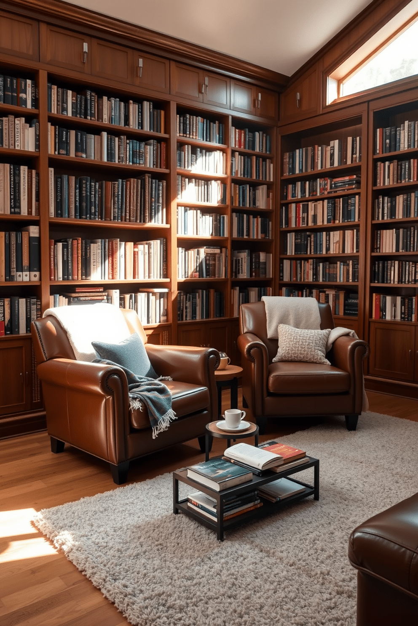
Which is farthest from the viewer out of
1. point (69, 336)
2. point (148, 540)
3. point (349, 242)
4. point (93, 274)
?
point (349, 242)

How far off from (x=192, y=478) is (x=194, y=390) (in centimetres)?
91

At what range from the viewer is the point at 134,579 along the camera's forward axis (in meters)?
1.97

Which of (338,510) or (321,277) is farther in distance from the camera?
(321,277)

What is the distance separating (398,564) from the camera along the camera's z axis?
4.39 feet

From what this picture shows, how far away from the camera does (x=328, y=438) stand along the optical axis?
358 cm

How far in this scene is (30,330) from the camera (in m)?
3.84

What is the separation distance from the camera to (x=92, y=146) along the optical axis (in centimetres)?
408

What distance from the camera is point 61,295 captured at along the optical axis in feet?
13.8

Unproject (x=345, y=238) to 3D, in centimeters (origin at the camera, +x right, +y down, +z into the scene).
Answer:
(131, -71, 507)

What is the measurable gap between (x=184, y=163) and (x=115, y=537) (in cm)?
335

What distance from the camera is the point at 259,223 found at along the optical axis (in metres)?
5.40

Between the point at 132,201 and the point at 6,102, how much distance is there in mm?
1154

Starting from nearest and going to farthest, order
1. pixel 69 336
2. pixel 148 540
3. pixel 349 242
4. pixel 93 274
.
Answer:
pixel 148 540
pixel 69 336
pixel 93 274
pixel 349 242

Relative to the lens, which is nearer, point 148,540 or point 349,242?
point 148,540

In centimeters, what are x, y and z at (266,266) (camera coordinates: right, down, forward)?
(61, -49, 555)

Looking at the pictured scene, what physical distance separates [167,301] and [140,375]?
1450mm

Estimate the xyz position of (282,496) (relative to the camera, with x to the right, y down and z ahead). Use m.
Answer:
(0.34, 0.86, 2.49)

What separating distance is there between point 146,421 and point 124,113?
2635 mm

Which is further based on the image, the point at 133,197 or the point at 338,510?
the point at 133,197

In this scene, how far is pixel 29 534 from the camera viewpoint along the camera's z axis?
236 centimetres

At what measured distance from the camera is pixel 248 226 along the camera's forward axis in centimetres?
532

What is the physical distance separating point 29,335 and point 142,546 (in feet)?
6.68
